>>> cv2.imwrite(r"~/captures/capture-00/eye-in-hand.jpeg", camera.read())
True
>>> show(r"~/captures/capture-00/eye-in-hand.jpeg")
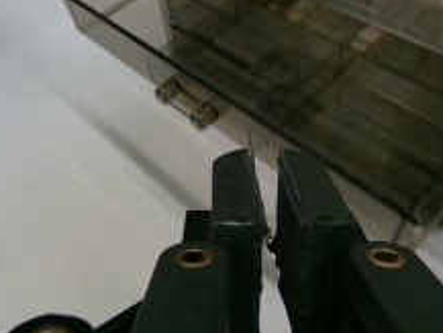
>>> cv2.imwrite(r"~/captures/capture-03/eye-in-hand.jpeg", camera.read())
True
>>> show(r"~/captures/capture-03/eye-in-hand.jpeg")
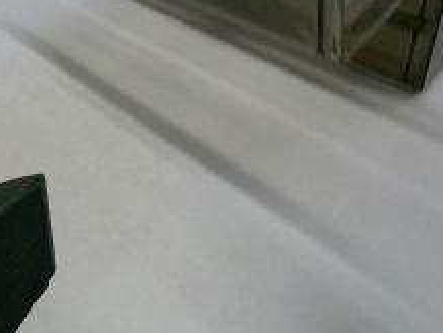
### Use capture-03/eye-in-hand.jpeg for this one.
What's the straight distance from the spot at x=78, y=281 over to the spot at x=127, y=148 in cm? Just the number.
6.6

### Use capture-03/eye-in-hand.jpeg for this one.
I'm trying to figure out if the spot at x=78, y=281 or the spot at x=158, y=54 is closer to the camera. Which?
spot at x=78, y=281

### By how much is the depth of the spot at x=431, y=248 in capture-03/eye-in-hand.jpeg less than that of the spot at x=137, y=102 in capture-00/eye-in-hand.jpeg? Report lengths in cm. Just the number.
17.2

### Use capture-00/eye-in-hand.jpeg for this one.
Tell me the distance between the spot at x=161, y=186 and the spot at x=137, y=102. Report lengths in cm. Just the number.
8.1

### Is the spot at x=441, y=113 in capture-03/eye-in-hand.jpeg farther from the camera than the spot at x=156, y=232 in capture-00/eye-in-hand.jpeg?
No.

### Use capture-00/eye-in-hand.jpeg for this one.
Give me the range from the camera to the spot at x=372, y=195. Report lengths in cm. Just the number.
15.1

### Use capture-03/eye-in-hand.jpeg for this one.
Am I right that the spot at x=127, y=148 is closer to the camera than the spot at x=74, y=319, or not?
No.

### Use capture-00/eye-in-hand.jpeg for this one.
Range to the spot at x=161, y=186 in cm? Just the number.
28.1

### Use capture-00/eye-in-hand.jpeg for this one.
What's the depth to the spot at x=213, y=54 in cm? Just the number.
30.1

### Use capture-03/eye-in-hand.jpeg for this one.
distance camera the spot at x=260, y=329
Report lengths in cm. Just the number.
15.0

